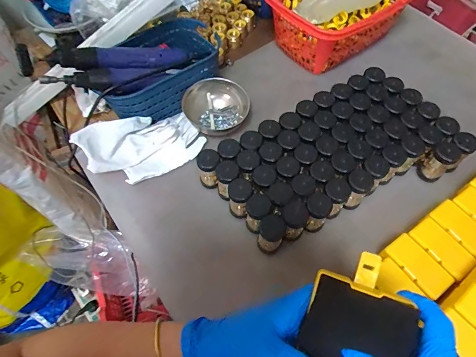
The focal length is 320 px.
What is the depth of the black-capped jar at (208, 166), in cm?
50.2
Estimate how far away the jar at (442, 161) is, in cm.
49.9
